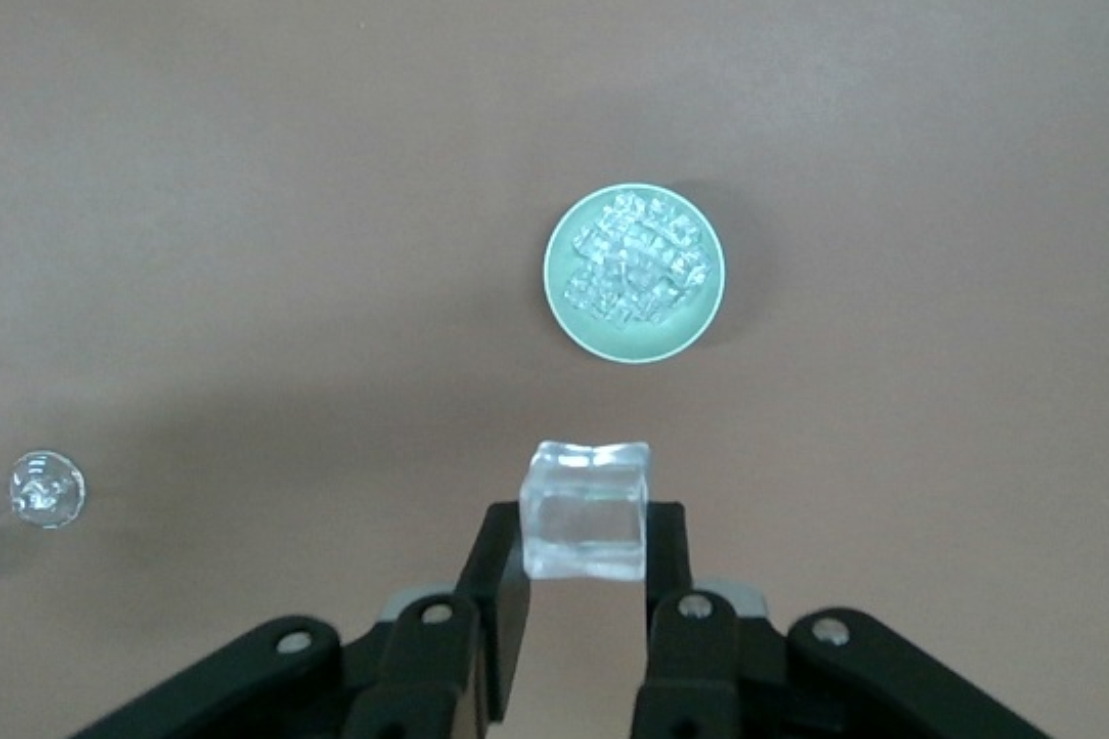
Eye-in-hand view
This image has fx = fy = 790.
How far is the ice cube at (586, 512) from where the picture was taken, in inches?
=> It's 5.9 inches away.
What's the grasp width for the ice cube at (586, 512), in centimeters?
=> 2.4 centimeters or so.
